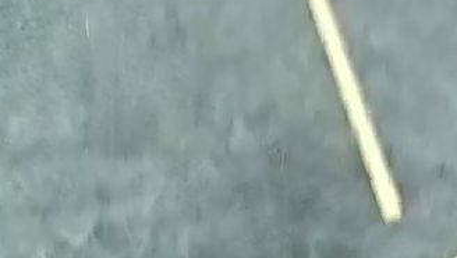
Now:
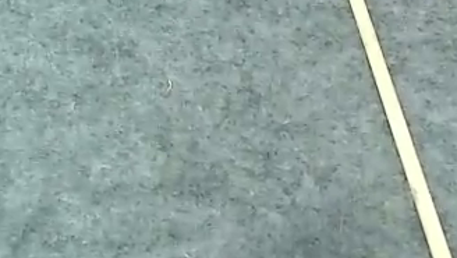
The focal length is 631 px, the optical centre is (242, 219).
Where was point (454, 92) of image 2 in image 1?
[396, 12]
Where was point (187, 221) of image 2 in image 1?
[116, 176]
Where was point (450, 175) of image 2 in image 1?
[394, 102]
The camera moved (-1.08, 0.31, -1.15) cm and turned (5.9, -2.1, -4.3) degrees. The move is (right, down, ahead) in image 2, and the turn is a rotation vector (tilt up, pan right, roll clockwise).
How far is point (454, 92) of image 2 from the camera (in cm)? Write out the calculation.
Match in image 1: (396, 12)
Lens distortion: small
Corrected for the turn = (396, 12) rotated by (-5.9, 2.1, 4.3) degrees = (429, 93)
Disparity in x = 429 - 454 = -25 px
Pixels from centre = 429 - 242 = 187 px
Depth = (focal length * move right - pixels from centre * move ahead) / disparity = (631 * (-1.08) - 187 * (-1.15)) / (-25) = (-681.48 - (-215.05)) / (-25) = -466.43 / (-25) = 18.7 cm
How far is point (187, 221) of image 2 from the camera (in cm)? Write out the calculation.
Match in image 1: (116, 176)
Lens distortion: small
Corrected for the turn = (116, 176) rotated by (-5.9, 2.1, 4.3) degrees = (141, 233)
Disparity in x = 141 - 187 = -46 px
Pixels from centre = 141 - 242 = -101 px
Depth = (focal length * move right - pixels from centre * move ahead) / disparity = (631 * (-1.08) - (-101) * (-1.15)) / (-46) = (-681.48 - 116.15) / (-46) = -797.63 / (-46) = 17.3 cm
